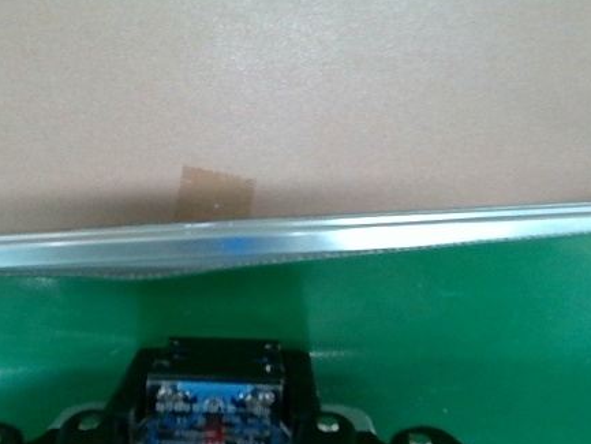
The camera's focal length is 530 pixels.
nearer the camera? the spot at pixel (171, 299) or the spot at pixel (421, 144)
spot at pixel (171, 299)
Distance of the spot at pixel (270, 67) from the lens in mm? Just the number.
202
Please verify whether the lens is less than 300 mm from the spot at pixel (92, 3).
Yes
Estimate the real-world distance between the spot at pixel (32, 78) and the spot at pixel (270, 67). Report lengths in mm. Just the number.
93
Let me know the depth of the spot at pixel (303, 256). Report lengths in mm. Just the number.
148
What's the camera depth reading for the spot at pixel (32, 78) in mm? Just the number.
195
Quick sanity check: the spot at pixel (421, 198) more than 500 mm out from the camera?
No
